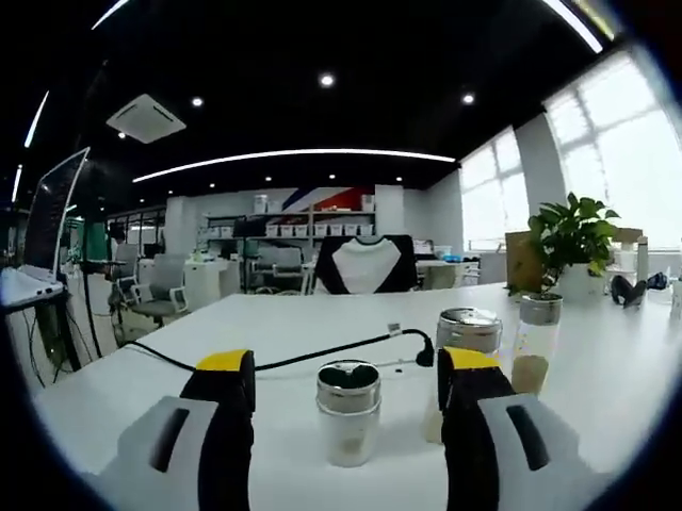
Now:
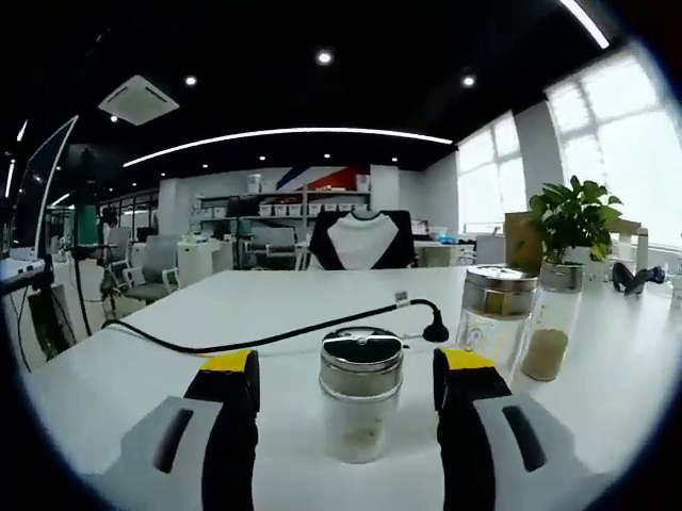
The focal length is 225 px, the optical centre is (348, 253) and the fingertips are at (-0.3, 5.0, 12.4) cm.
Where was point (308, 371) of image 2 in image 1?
[307, 393]
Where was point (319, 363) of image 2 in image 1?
[316, 387]
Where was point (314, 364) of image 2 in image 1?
[312, 388]
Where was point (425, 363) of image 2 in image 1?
[414, 385]
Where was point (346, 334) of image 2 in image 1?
[336, 366]
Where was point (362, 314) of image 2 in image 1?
[358, 343]
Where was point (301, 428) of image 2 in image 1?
[298, 437]
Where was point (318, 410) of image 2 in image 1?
[316, 424]
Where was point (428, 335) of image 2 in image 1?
[421, 360]
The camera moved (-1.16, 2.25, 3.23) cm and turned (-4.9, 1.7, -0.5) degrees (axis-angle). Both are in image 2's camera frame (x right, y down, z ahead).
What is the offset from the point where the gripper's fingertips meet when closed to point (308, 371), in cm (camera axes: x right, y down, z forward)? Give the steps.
In image 1: (307, 393)
Lens distortion: too large to triangulate
Depth by eye ≈ 21.4 cm
Right of the camera ≈ -4.3 cm
Down from the camera ≈ 12.6 cm
From the fingertips = (right, down, depth) - fingertips = (-4.3, 12.6, 21.4) - (-0.3, 5.0, 12.4) = (-4.0, 7.6, 9.0) cm
Would closing now pinch that exact spot? no
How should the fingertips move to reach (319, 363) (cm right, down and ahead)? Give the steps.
In image 1: (316, 387)
Lens distortion: too large to triangulate
Depth by eye ≈ 23.1 cm
Right of the camera ≈ -3.3 cm
Down from the camera ≈ 12.5 cm
From the fingertips = (right, down, depth) - fingertips = (-3.3, 12.5, 23.1) - (-0.3, 5.0, 12.4) = (-3.0, 7.5, 10.7) cm
Would closing now pinch that exact spot? no
